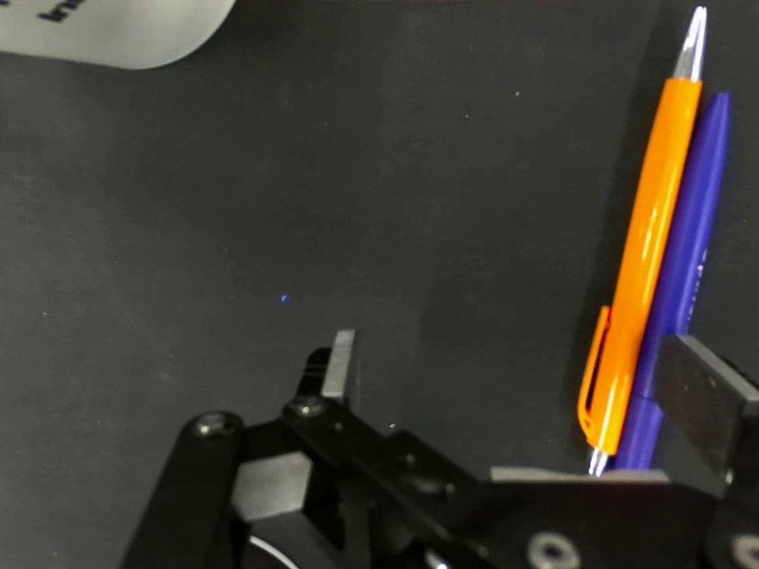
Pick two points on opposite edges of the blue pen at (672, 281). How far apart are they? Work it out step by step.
True size ≈ 1.1 cm
Opposite edges: (658, 278), (698, 287)
Apparent size = sqrt((698 - 658)^2 + (287 - 278)^2) = 41 px
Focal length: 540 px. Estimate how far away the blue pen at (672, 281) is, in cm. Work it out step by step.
Distance = focal length * true size / apparent size = 540 * 1.1 / 41 = 14.5 cm
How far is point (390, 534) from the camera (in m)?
0.09
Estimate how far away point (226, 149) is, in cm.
17.4
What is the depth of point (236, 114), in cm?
17.0
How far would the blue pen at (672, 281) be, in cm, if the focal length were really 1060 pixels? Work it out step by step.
Distance = focal length * true size / apparent size = 1060 * 1.1 / 41 = 28.4 cm
